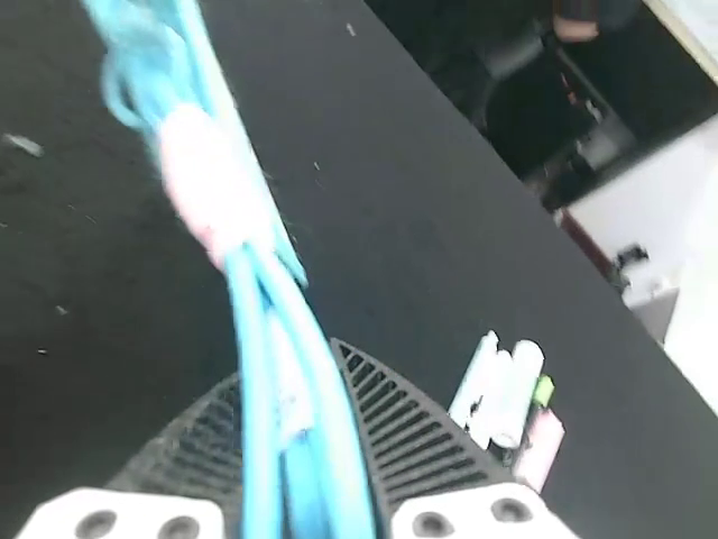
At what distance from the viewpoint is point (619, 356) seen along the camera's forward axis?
42.3 centimetres

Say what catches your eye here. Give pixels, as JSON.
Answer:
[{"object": "blue strap", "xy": [264, 338]}]

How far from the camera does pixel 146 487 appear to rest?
0.081m

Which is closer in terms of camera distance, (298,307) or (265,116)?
(298,307)

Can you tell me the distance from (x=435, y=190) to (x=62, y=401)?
28.8cm

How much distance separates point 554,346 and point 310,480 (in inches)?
13.16

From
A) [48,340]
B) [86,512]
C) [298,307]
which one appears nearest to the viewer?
[86,512]

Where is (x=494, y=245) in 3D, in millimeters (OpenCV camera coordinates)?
(102, -20, 409)

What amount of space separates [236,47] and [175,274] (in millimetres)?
189

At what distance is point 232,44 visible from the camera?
0.370m

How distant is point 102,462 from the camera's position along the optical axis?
0.227 meters

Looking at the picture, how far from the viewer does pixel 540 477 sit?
0.334m

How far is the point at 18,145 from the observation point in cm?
26.7

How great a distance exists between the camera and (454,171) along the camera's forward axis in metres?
0.425

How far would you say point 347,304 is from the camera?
0.320 m

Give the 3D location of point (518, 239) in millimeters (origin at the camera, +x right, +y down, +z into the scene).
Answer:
(127, -25, 425)

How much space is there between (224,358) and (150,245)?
0.244 ft

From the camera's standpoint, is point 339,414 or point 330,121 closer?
point 339,414
